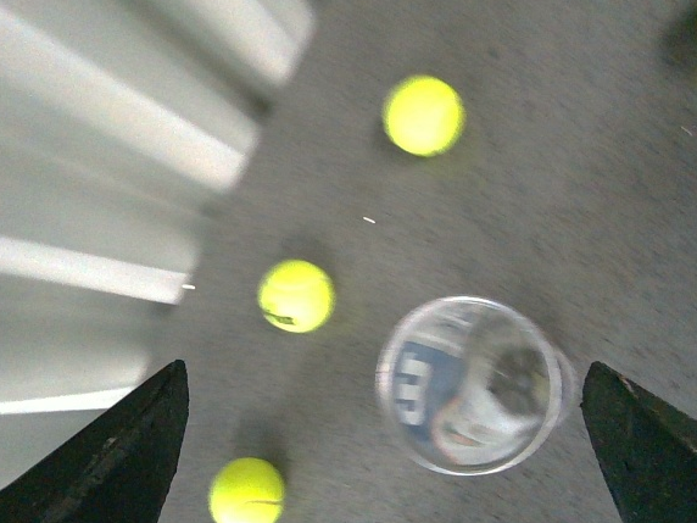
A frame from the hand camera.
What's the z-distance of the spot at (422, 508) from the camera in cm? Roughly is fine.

Approximately 39 centimetres

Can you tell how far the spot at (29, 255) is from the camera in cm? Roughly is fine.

Approximately 42 centimetres

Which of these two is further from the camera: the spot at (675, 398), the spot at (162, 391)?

The spot at (675, 398)

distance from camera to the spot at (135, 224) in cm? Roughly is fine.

Approximately 50 centimetres

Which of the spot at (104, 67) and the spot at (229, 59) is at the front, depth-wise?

The spot at (104, 67)

